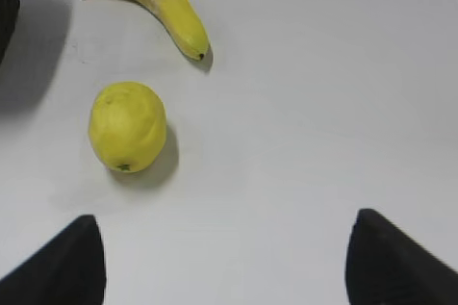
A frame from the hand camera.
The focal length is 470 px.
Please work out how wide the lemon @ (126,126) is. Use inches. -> That'd be about 2.4 inches.
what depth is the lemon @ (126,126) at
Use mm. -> Its depth is about 360 millimeters.
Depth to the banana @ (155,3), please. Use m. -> Looks like 0.496 meters.
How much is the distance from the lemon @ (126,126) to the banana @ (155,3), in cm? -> Straight line: 19.3 centimeters.
